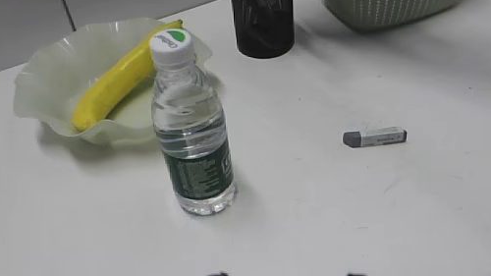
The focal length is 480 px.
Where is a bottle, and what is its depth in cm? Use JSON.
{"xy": [188, 113], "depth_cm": 36.9}
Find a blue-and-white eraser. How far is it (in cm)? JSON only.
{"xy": [388, 136], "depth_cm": 49.9}
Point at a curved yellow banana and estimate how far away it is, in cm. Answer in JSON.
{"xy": [135, 67], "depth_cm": 54.8}
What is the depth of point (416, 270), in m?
0.403
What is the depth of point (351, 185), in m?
0.471
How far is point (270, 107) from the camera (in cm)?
55.9
